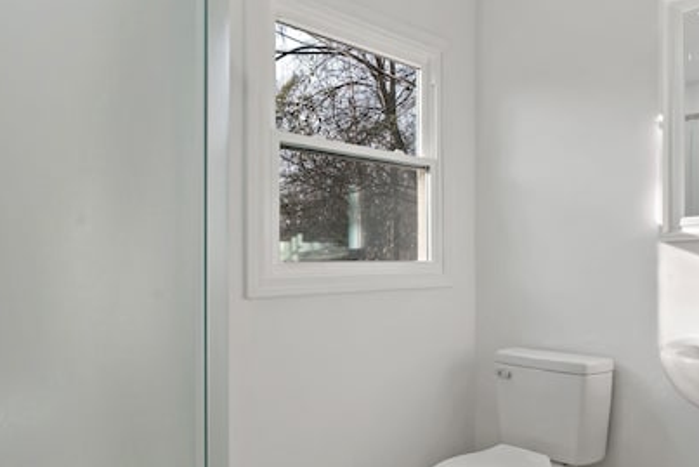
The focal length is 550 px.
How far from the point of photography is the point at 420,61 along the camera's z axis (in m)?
2.19

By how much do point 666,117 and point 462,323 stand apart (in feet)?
3.58

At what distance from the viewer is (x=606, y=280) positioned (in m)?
1.79

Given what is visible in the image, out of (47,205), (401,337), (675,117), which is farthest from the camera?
(401,337)

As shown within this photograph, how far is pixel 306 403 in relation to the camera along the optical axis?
1785 millimetres

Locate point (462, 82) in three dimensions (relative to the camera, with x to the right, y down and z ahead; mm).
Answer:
(478, -624, 2280)

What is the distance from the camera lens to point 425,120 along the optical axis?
221cm

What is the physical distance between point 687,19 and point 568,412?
1317mm

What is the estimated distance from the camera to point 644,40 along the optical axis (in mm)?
1743

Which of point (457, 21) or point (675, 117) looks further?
point (457, 21)

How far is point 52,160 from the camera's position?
651mm

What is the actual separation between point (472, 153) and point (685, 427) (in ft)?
4.32

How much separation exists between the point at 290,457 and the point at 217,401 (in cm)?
102

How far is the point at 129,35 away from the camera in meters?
0.73

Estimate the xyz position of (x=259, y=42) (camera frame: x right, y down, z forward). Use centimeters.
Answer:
(-26, -57, 176)

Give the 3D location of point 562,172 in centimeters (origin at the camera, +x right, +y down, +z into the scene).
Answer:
(79, -22, 196)

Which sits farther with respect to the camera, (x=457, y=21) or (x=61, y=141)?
(x=457, y=21)

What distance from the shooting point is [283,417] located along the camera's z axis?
173cm

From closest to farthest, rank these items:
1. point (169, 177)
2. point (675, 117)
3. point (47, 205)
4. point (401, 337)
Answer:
point (47, 205)
point (169, 177)
point (675, 117)
point (401, 337)

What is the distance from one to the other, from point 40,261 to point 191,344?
23cm

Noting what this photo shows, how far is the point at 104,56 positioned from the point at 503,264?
1.74 m

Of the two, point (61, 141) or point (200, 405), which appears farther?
point (200, 405)

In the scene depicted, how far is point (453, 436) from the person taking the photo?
216 centimetres
